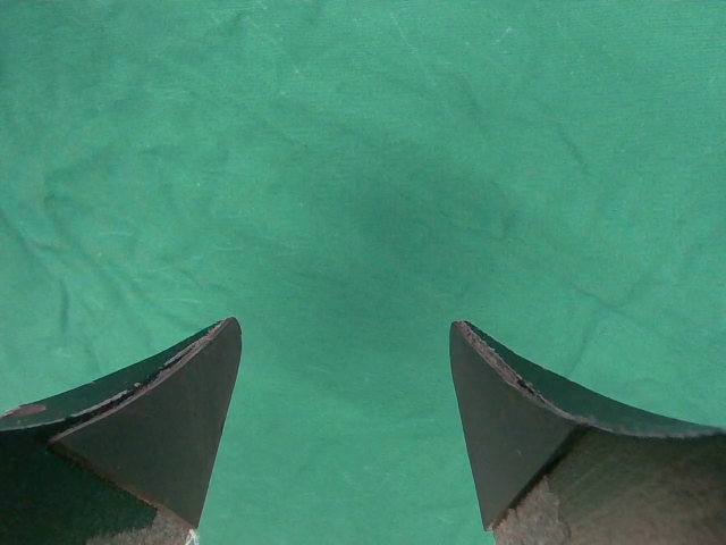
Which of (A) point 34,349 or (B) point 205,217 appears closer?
(B) point 205,217

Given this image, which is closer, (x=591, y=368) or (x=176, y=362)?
(x=176, y=362)

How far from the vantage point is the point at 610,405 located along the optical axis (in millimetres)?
79

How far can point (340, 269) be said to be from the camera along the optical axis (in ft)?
0.872

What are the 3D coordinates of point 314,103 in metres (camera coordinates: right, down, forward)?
(-0.025, -0.095, 0.244)

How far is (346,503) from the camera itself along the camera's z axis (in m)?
0.306

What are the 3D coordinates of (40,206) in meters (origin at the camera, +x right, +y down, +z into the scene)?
(-0.190, -0.042, 0.261)

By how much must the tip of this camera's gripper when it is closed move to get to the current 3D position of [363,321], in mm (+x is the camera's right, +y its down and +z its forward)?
(7, 10, 124)

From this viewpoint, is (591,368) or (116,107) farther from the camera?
(591,368)

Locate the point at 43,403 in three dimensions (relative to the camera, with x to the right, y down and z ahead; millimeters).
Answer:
(-57, 23, 79)

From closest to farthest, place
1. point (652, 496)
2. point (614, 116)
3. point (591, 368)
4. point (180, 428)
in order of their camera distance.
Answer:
point (652, 496) < point (180, 428) < point (614, 116) < point (591, 368)

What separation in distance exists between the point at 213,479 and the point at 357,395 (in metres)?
0.119

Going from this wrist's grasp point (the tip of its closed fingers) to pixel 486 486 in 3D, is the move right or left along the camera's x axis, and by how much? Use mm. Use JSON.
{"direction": "right", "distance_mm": 36}

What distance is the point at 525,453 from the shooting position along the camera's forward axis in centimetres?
8.2

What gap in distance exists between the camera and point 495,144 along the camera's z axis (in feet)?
0.811

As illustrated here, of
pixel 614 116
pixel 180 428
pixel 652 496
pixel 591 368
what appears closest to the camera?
pixel 652 496

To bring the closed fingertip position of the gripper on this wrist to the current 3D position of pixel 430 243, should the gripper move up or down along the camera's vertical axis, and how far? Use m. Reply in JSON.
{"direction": "up", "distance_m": 0.037}

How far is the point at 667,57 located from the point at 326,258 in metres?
0.214

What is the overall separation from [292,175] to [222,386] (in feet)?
0.495

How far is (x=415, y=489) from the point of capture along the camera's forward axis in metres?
0.301

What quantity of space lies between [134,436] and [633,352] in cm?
28.6

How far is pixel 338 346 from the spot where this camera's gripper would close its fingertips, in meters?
0.131

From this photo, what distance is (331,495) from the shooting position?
30.4 cm

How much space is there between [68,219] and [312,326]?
158mm

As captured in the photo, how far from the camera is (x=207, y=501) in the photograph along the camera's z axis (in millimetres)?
308

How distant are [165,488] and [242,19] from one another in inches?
9.08

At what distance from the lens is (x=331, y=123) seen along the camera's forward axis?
0.808 feet
